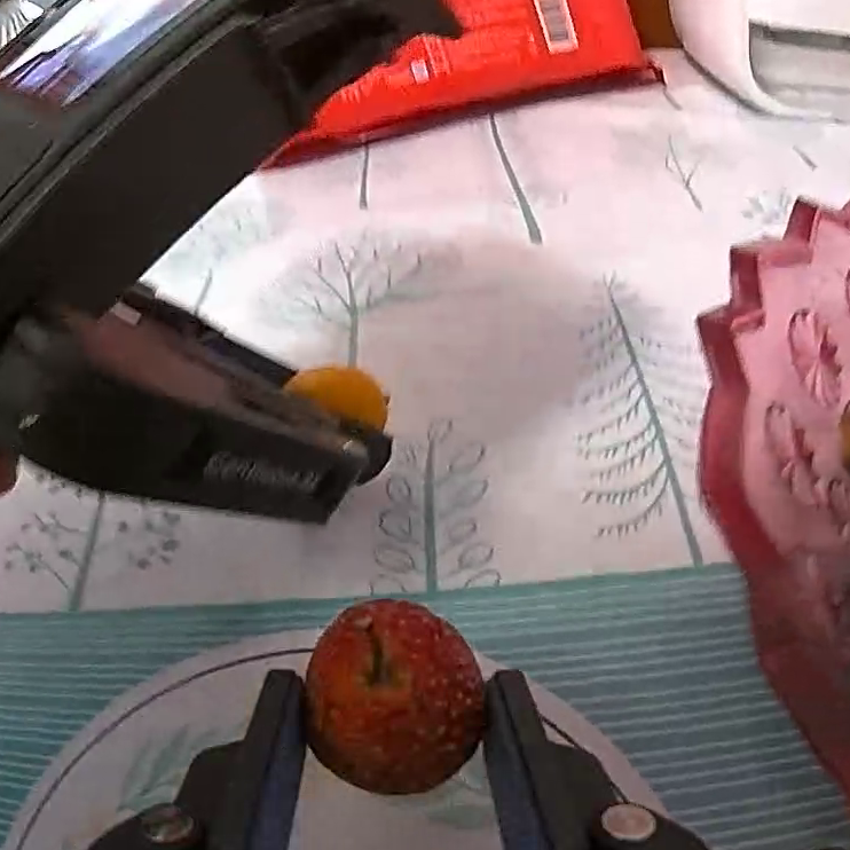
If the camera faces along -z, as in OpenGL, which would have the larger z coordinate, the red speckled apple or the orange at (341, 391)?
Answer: The red speckled apple
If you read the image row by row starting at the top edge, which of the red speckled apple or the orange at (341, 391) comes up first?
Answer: The orange
